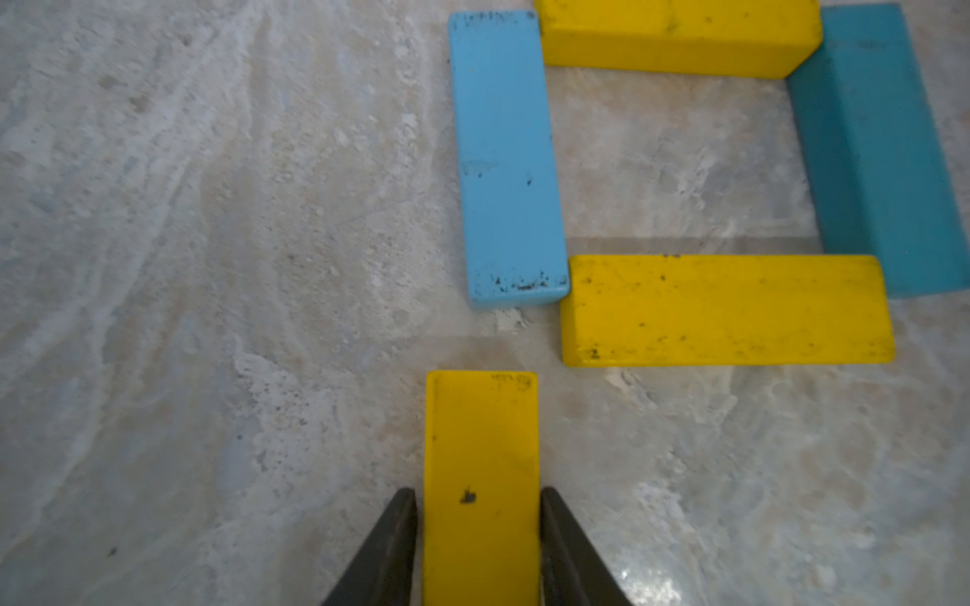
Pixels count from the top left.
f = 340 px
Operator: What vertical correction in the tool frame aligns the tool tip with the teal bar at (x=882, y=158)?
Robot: 8.0 centimetres up
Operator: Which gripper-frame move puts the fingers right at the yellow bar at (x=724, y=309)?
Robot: 6.9 centimetres right; 4.5 centimetres up; 2.3 centimetres forward
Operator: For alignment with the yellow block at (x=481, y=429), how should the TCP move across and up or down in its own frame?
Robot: 0.1 centimetres right; 2.8 centimetres up
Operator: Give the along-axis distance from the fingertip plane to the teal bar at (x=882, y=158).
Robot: About 5.0 centimetres
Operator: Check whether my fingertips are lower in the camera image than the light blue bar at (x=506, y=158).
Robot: Yes
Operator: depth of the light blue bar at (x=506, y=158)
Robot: About 10.0 centimetres
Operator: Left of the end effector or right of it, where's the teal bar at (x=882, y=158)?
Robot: Right
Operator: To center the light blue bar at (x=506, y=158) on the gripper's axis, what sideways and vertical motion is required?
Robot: 0.8 centimetres right; 8.0 centimetres up
